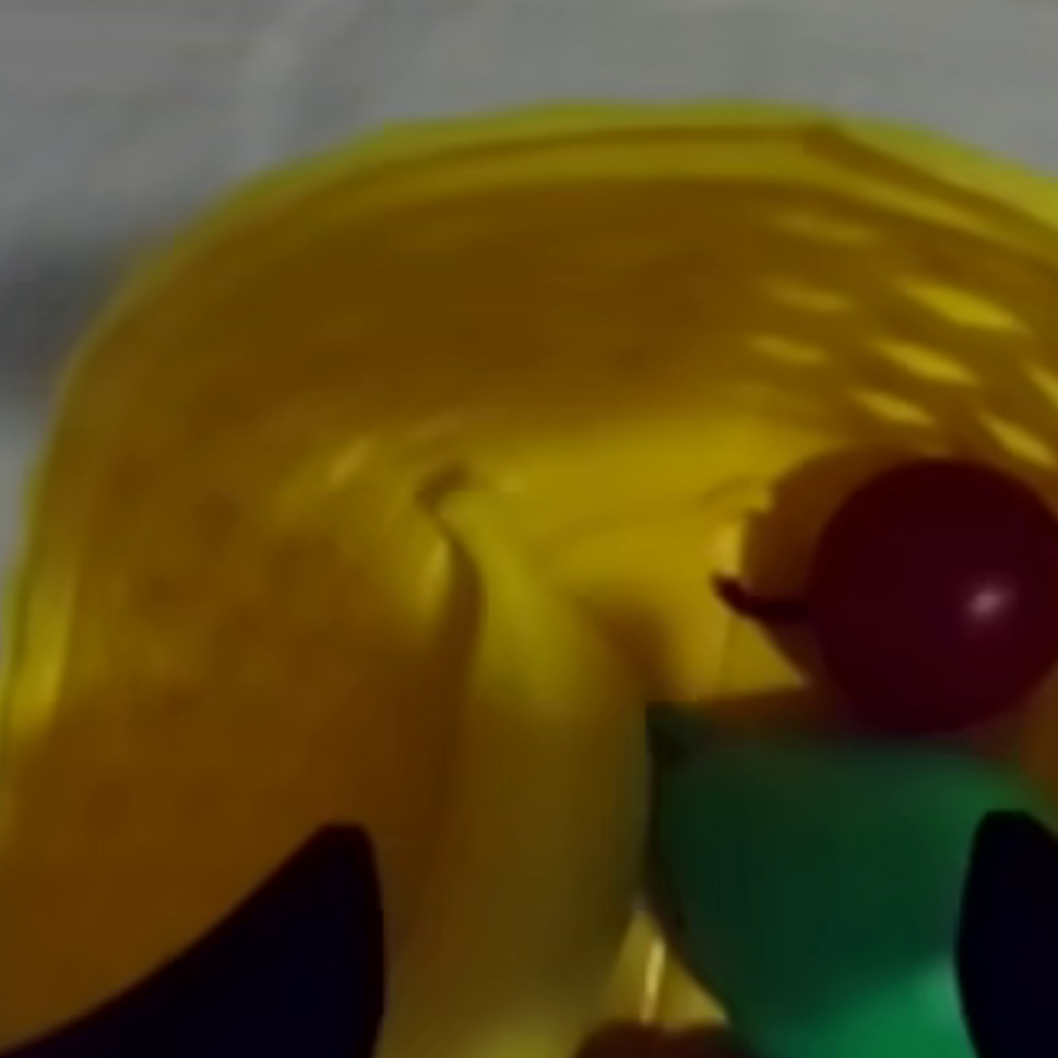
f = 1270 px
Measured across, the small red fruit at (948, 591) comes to 0.053 m.
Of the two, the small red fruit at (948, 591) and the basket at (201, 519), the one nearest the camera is the basket.
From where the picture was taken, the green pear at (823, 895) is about 0.207 m away.
